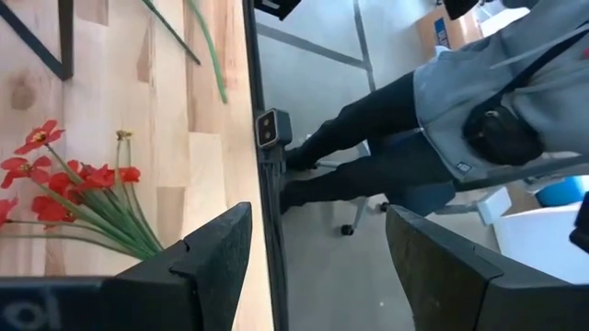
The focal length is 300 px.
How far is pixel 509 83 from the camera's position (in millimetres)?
590

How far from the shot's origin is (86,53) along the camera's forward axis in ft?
1.057

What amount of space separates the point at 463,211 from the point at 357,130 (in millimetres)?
667

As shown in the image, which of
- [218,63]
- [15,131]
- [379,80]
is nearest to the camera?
[15,131]

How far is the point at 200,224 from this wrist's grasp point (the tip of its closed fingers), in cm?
27.7

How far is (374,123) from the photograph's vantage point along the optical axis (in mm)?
984

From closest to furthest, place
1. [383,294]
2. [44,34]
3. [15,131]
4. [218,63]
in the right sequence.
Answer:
1. [15,131]
2. [44,34]
3. [218,63]
4. [383,294]

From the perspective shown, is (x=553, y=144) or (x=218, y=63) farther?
(x=553, y=144)

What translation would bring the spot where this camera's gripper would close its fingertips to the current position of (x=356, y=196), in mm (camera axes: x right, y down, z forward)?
(194, 77, 899)

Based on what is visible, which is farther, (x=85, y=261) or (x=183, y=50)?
(x=183, y=50)

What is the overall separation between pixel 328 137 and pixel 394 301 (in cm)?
117.1

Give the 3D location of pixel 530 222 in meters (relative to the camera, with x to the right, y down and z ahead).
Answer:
(2.115, 0.489, 2.659)

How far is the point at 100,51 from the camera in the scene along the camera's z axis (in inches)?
13.02

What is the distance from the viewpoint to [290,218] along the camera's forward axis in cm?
146.0

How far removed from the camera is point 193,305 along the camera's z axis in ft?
0.201

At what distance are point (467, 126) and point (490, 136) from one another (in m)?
0.058

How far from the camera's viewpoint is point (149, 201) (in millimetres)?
325

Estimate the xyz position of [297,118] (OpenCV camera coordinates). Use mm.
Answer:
(8, -277, 1661)

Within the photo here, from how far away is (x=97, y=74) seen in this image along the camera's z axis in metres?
0.323

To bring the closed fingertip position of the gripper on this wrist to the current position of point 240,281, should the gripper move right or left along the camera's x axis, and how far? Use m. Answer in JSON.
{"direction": "left", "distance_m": 0.028}

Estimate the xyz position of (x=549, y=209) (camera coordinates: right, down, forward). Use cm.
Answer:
(228.6, 37.2, 265.6)

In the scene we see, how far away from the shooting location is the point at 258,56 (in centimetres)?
46.7

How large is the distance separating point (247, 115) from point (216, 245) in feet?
1.228

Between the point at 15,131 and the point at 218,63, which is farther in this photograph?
the point at 218,63

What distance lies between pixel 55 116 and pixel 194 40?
0.195 meters

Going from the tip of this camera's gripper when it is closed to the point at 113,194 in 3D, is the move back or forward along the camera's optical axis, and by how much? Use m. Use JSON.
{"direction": "forward", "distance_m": 0.182}

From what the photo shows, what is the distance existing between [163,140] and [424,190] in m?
1.162
